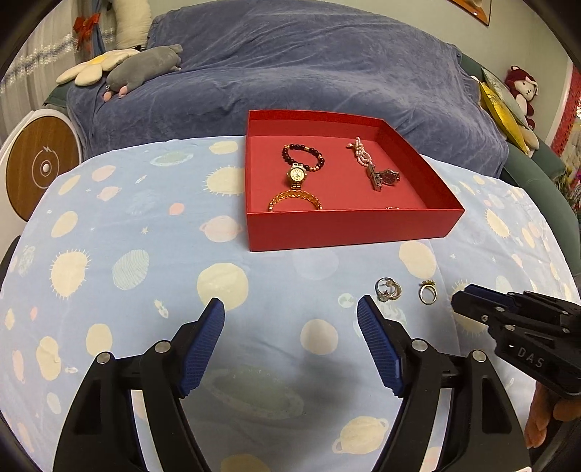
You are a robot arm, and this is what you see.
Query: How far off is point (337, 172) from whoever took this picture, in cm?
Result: 29.8
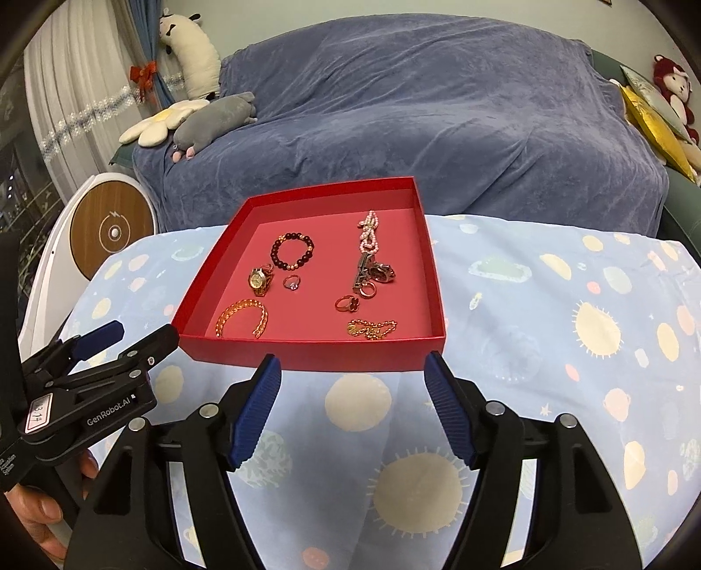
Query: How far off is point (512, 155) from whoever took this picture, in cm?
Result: 59.8
